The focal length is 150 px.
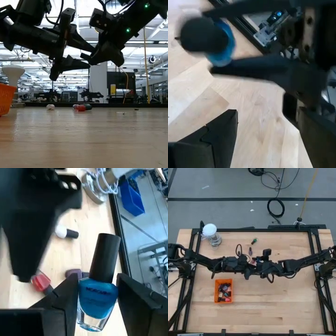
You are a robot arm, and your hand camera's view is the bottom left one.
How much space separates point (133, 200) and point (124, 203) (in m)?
0.347

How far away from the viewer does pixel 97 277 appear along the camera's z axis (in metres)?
0.093

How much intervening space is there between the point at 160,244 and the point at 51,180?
8.866ft

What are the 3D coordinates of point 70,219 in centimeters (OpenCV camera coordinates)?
(-3.0, -7.1, 33.0)

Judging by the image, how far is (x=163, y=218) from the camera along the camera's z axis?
493.4 cm

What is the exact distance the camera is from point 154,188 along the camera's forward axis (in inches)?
211.97

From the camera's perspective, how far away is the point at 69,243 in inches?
12.08

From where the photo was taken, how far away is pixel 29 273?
0.306 ft

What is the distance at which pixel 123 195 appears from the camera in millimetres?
2825

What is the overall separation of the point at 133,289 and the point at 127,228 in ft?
8.948

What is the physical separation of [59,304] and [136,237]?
294.6 centimetres

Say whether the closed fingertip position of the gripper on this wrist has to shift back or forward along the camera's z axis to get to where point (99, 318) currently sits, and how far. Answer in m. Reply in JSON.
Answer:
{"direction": "back", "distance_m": 0.018}

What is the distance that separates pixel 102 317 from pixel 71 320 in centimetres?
2.3

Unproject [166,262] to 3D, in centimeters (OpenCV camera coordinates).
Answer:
(156.0, 19.9, 285.2)

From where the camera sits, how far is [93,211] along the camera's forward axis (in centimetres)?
40.9

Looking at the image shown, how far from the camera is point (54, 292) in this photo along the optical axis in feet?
0.239

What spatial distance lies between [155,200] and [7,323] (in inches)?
224.99

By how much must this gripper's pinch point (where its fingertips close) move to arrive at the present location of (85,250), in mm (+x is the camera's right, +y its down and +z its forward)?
(-6, -22, 225)

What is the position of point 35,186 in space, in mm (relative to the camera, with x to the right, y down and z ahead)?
(-33, -45, 101)

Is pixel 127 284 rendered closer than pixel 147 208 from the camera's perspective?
Yes

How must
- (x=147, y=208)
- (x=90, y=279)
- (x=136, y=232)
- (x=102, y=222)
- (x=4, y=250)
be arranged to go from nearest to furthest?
1. (x=90, y=279)
2. (x=4, y=250)
3. (x=102, y=222)
4. (x=136, y=232)
5. (x=147, y=208)

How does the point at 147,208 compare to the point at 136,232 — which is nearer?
the point at 136,232

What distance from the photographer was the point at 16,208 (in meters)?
0.095

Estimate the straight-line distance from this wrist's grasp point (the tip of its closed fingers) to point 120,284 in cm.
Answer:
2.1

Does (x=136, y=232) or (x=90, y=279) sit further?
(x=136, y=232)

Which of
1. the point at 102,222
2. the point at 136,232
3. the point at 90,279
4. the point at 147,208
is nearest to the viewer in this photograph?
the point at 90,279

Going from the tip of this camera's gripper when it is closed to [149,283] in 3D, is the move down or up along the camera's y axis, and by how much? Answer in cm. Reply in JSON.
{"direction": "down", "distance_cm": 52.3}
